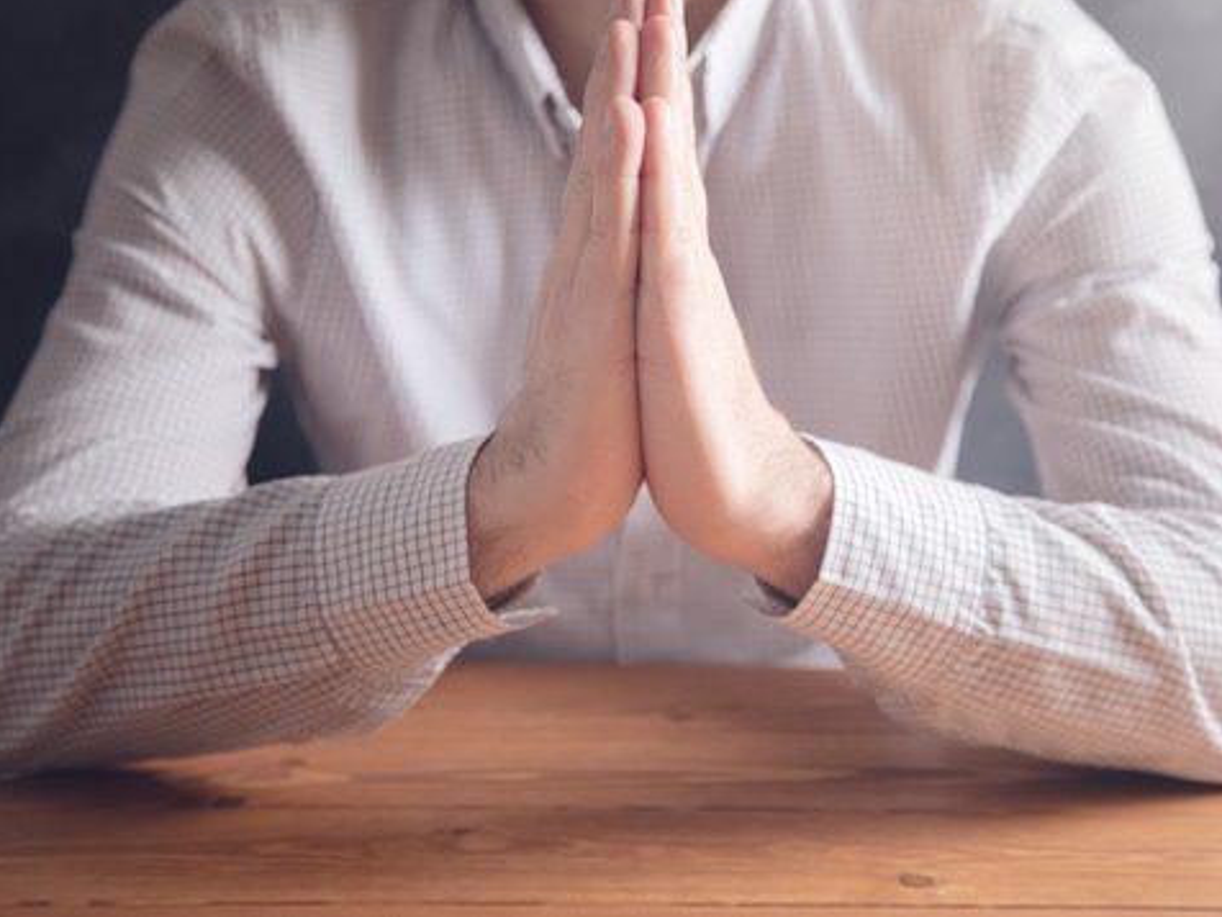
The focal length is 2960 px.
Query: teleop here, will the shirt cuff at pixel (894, 566) fit between the pads at 10 cm open? (yes/no)
Result: yes
Query: How far is the shirt cuff at pixel (894, 566) from me, looking through this camera?
Result: 107.1 cm
Query: So how far away from us is the shirt collar in this picture?
Result: 129.2 cm
